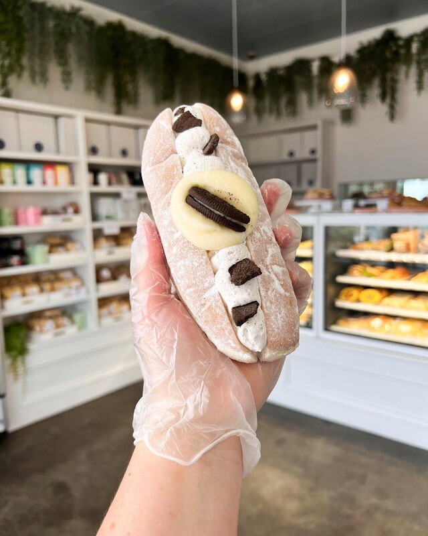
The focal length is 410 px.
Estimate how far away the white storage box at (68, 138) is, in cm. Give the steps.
Edge pixels: (65, 116), (68, 154)
Physical size ≈ 32.2 cm
Apparent size = √((68 - 65)² + (154 - 116)²) = 38 px
Distance = focal length × physical size / apparent size = 410 × 32.2 / 38 = 347.4 cm
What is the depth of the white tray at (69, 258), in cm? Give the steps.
Edge pixels: (49, 257), (85, 257)
Physical size ≈ 31.7 cm
Apparent size = 85 - 49 = 36 px
Distance = focal length × physical size / apparent size = 410 × 31.7 / 36 = 361.0 cm
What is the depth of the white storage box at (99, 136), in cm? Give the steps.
Edge pixels: (96, 122), (98, 156)
Physical size ≈ 31.3 cm
Apparent size = √((98 - 96)² + (156 - 122)²) = 34 px
Distance = focal length × physical size / apparent size = 410 × 31.3 / 34 = 377.4 cm
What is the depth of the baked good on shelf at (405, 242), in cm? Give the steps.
Edge pixels: (390, 238), (420, 238)
Physical size ≈ 19.9 cm
Apparent size = 420 - 390 = 30 px
Distance = focal length × physical size / apparent size = 410 × 19.9 / 30 = 272.0 cm
